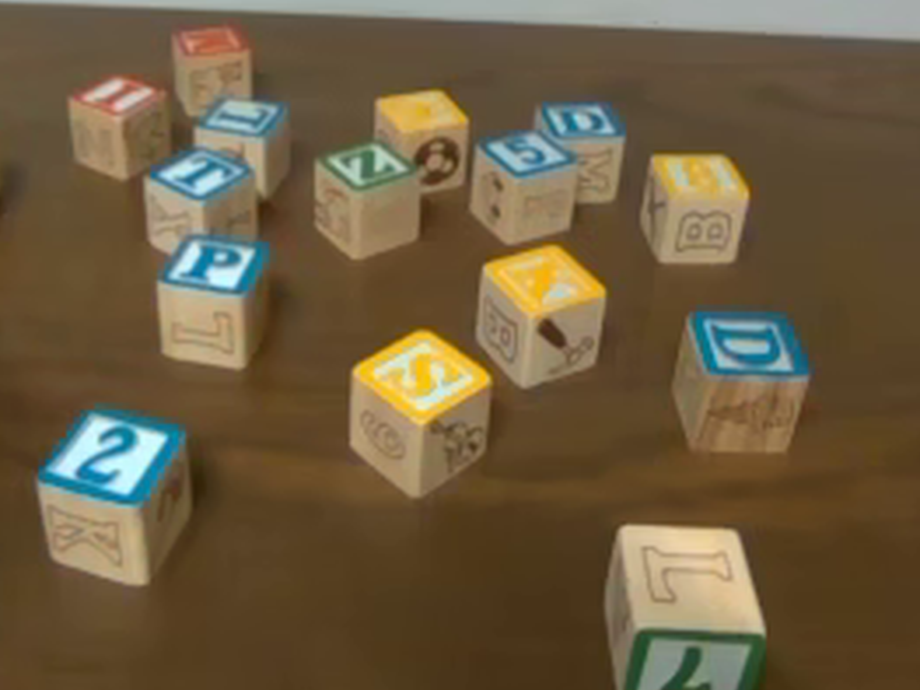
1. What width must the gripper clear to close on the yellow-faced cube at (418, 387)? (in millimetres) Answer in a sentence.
To grasp the yellow-faced cube at (418, 387), the gripper must open about 41 millimeters.
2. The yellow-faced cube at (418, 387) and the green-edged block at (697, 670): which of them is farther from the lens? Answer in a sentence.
Of the yellow-faced cube at (418, 387) and the green-edged block at (697, 670), the more remote from the camera is the yellow-faced cube.
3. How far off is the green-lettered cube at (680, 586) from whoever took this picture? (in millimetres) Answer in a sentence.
Seen from the camera, the green-lettered cube at (680, 586) lies at a depth of 256 millimeters.
